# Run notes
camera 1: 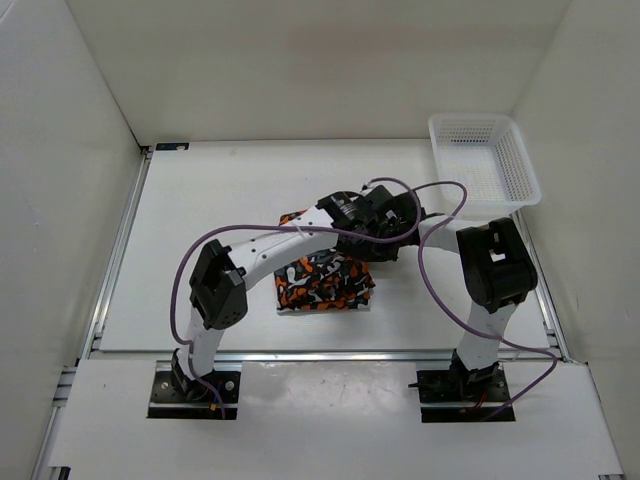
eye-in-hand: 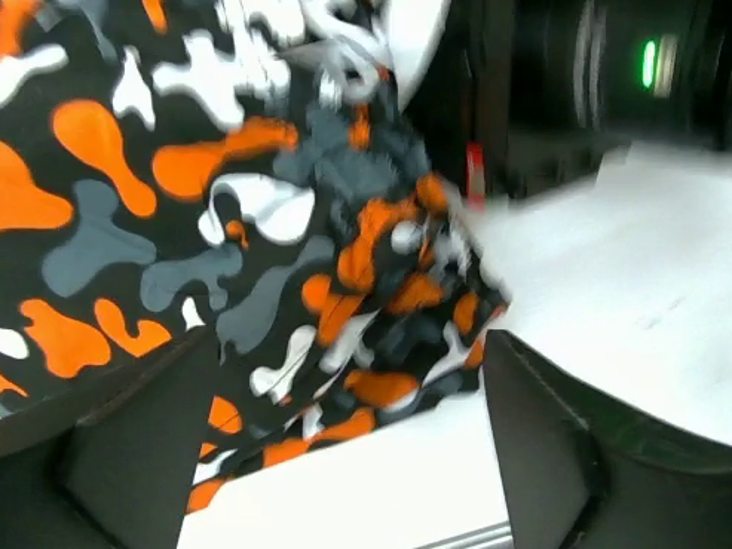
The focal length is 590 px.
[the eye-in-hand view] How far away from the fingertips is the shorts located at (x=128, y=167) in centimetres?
roughly 12.6 centimetres

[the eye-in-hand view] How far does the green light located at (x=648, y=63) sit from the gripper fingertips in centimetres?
roughly 10.3 centimetres

